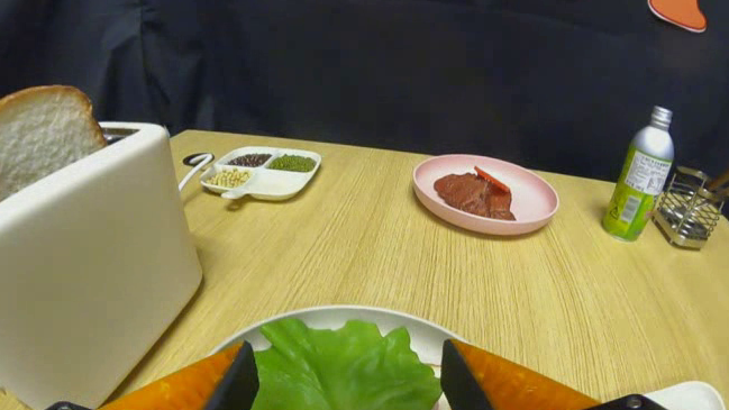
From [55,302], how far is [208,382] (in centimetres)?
11.6

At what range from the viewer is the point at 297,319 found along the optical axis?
23.9cm

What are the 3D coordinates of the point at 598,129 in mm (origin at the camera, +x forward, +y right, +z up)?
(634, 482, 174)

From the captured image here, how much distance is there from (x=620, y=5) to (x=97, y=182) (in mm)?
832

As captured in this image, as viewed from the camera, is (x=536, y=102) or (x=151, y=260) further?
(x=536, y=102)

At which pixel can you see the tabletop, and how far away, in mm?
[353, 251], 390 mm

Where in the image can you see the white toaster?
(60,284)

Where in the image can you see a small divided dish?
(264, 172)

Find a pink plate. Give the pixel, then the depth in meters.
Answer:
[485, 192], 0.462 meters

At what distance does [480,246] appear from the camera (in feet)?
1.35

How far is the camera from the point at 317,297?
0.32 m

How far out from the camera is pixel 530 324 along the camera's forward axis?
0.960ft

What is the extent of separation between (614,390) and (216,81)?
1055mm

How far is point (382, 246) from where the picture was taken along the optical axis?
404 mm

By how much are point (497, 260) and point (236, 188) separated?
33.9cm

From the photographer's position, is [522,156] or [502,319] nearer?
[502,319]

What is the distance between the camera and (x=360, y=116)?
0.80 metres

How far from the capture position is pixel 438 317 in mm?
302

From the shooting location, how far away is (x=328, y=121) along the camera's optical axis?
0.83m

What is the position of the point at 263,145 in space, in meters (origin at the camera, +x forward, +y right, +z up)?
(0.674, -0.192, 0.130)

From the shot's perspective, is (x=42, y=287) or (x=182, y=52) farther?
(x=182, y=52)

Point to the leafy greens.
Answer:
(340,409)

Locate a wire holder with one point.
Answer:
[689, 213]
